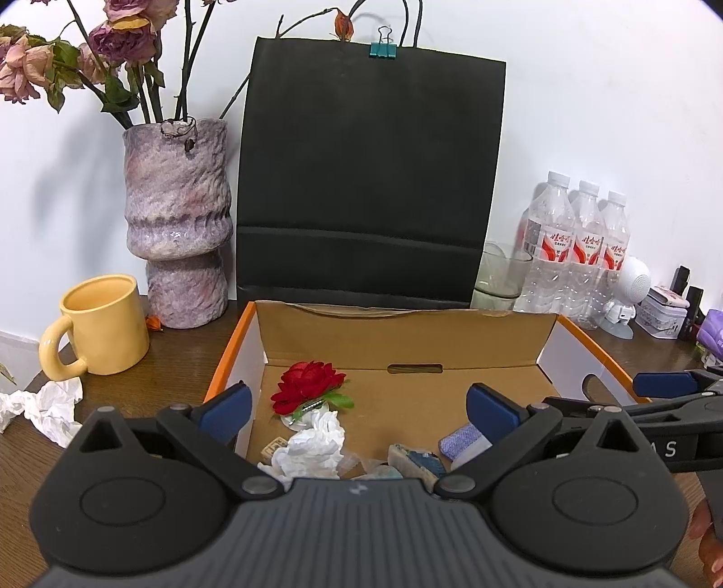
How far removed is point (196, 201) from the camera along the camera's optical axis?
30.7 cm

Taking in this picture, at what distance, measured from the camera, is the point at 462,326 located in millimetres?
321

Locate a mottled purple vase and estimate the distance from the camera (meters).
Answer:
[178,217], 0.301 meters

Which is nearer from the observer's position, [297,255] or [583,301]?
[297,255]

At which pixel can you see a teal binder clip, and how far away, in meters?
(382, 49), 0.260 meters

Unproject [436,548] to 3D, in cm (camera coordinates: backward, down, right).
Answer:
(-4.2, 3.9, 1.2)

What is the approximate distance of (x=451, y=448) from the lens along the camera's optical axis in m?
0.239

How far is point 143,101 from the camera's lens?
24.1 cm

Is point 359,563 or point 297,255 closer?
point 359,563

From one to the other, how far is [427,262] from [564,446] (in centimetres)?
27.4

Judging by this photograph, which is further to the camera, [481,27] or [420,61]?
[481,27]

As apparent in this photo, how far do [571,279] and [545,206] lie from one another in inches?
4.60

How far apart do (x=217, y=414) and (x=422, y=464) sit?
135 mm

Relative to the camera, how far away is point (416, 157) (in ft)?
0.977

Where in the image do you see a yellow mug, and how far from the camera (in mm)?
(101,333), 253 mm

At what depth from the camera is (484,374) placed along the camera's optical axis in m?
0.341

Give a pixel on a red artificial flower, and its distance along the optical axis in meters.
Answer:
(309, 385), 0.243 meters

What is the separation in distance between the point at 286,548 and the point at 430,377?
304 millimetres

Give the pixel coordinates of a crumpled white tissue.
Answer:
(312,448)

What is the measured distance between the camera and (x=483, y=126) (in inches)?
10.92

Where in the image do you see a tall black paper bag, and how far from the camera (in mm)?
[370,181], 309 mm

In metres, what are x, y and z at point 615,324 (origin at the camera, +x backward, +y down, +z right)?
(-0.463, 0.037, 0.444)

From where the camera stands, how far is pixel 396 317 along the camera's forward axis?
1.024 feet
